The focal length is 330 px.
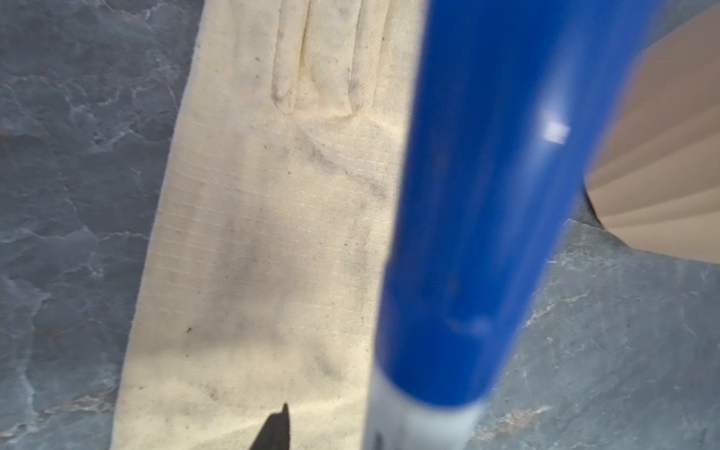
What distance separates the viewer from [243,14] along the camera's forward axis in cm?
12.3

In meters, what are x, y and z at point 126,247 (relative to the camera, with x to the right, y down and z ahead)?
(-0.086, 0.008, 0.115)

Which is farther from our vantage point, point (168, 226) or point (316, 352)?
point (316, 352)

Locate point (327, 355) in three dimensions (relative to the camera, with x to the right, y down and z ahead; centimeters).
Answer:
(-1.4, 5.2, 13.8)

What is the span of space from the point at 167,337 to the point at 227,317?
0.022m

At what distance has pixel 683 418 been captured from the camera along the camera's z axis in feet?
0.801

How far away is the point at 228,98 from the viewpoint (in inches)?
4.83

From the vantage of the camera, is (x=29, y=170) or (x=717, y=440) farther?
(x=717, y=440)

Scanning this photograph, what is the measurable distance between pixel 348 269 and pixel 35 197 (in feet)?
0.376

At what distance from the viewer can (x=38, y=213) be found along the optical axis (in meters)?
0.106

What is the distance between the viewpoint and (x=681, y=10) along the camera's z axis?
0.251 meters

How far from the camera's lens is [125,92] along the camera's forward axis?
0.117 meters

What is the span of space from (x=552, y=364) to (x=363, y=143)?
0.162 m

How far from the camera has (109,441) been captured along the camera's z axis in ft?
0.363

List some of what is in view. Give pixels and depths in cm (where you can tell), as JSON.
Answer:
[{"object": "capped pen", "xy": [475, 209]}, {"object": "glove", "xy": [265, 259], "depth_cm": 12.8}]

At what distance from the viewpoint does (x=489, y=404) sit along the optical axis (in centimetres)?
17.9

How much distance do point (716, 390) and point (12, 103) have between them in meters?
0.436
